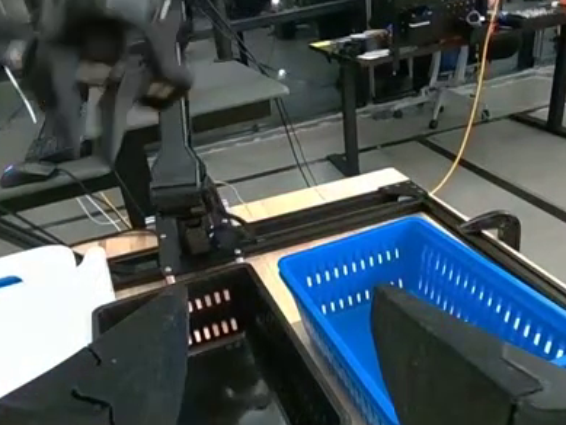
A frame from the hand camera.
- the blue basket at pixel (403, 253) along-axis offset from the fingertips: 22.7 centimetres
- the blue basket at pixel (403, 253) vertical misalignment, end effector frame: 9.0 centimetres down
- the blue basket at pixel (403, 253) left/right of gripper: Right
